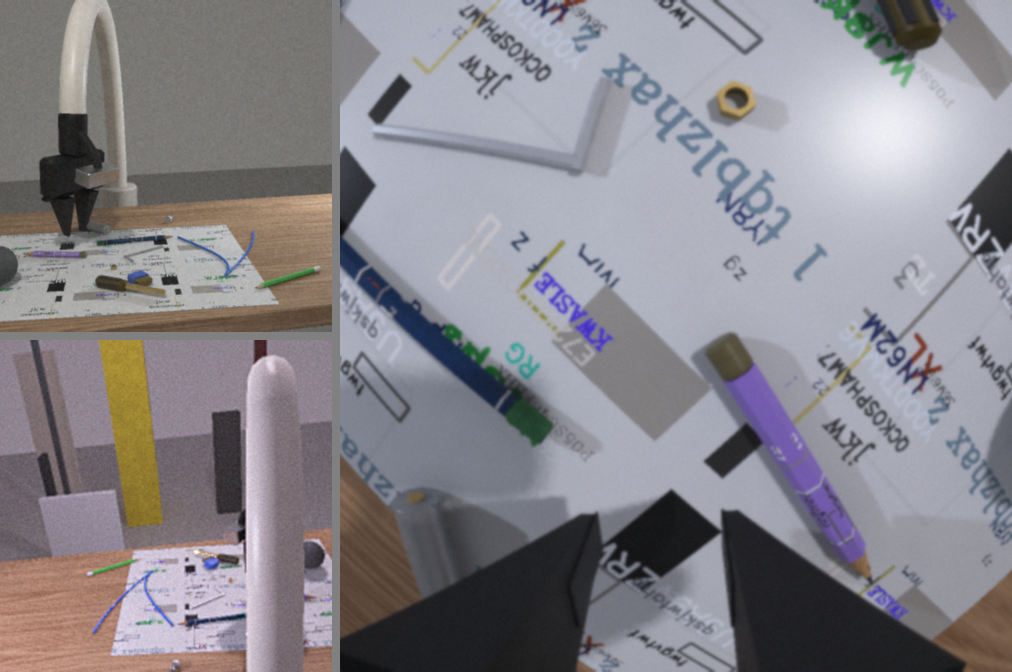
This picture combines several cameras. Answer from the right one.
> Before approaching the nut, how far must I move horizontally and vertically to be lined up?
Right by 21 mm and up by 115 mm
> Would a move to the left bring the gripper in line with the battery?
Yes
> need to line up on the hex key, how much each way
Left by 42 mm and up by 100 mm
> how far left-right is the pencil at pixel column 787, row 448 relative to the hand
Right by 35 mm
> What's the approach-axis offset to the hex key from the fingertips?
20 mm
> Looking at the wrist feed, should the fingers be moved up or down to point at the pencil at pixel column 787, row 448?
Up
